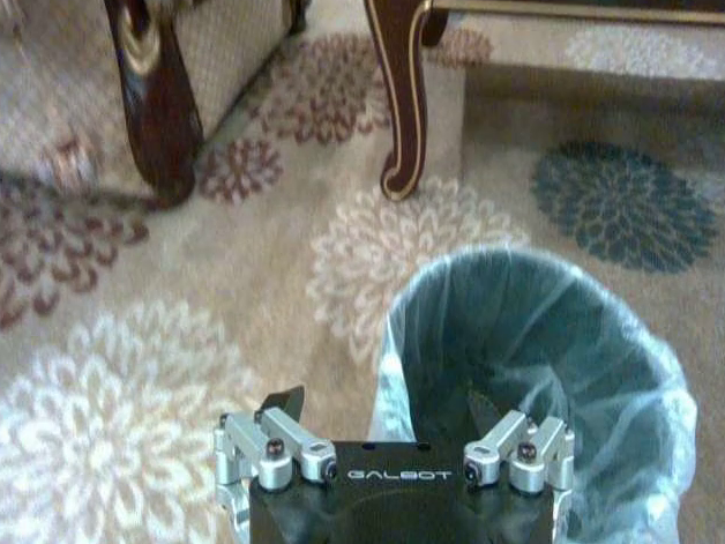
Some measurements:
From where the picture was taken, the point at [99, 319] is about 0.679 meters away.
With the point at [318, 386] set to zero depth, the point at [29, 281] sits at 0.144 meters.
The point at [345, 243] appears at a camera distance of 0.777 meters.
